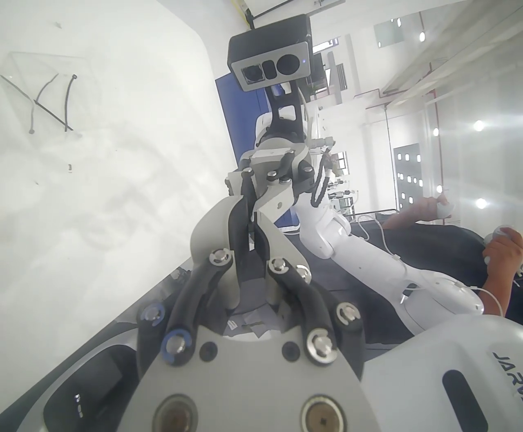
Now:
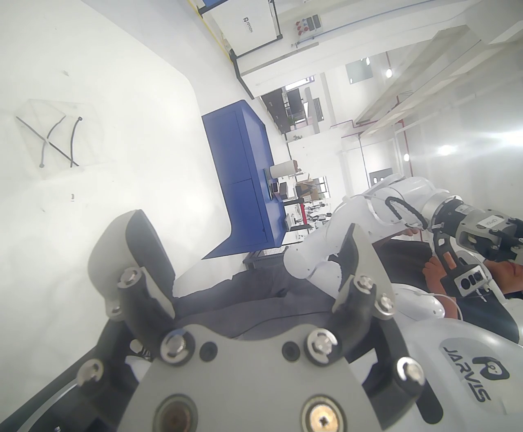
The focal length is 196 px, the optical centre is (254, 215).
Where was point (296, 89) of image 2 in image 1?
[318, 54]
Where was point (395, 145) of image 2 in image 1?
[424, 118]
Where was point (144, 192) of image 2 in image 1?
[151, 163]
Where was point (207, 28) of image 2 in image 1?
out of view
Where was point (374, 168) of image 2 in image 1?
[400, 143]
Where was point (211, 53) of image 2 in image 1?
[225, 13]
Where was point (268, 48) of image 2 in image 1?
[288, 7]
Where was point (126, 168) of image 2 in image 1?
[130, 135]
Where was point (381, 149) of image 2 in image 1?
[409, 122]
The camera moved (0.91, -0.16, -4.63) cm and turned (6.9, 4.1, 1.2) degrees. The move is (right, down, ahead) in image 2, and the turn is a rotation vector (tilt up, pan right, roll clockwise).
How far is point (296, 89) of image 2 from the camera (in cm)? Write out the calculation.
In image 1: (318, 54)
Lens distortion: too large to triangulate
Depth ≈ 576.3 cm
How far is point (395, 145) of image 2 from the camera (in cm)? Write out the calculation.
In image 1: (424, 118)
Lens distortion: too large to triangulate
Depth ≈ 630.9 cm
